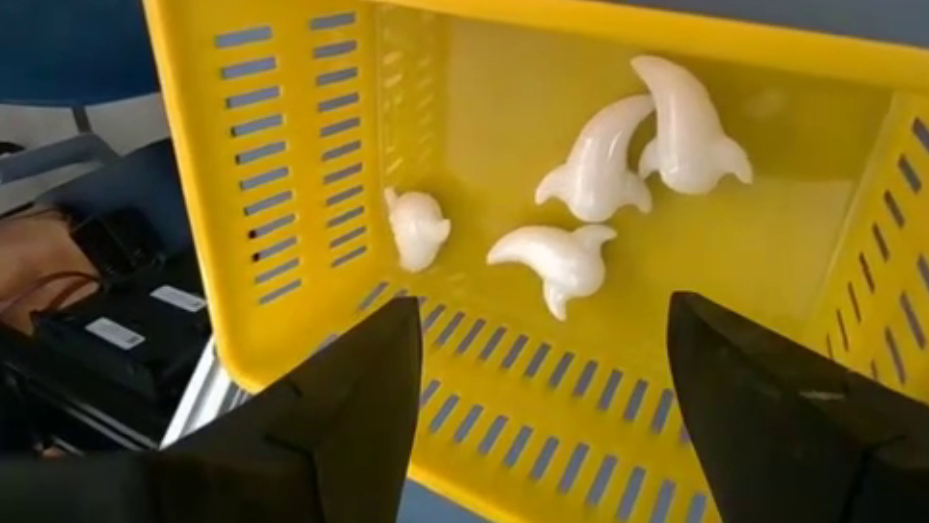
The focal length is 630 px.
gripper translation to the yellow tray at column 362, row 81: 44 mm left / 33 mm up / 75 mm forward
